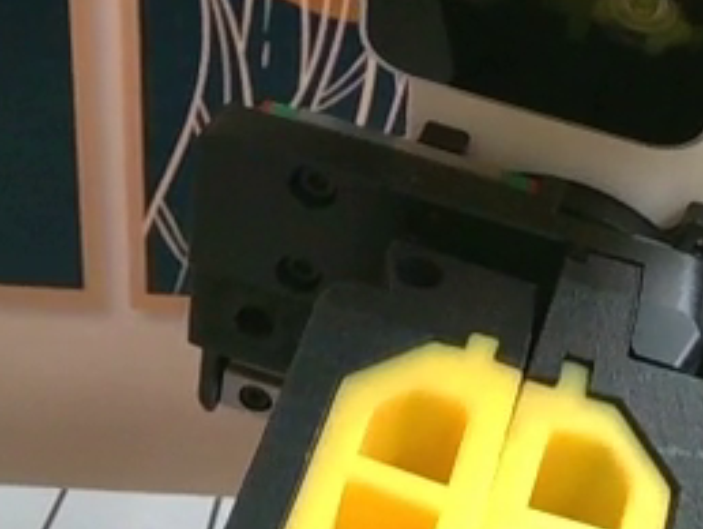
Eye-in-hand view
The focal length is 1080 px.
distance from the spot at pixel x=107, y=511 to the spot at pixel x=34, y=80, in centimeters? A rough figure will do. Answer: Approx. 28cm
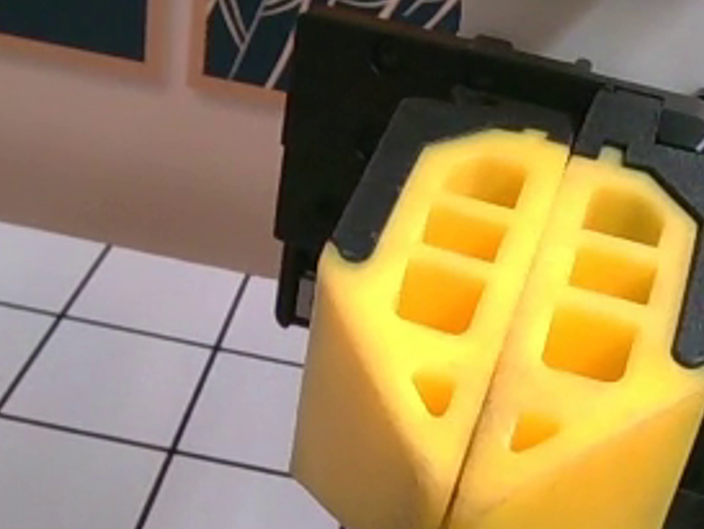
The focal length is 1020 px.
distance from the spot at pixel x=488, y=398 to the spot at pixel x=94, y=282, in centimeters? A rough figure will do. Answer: Approx. 61cm
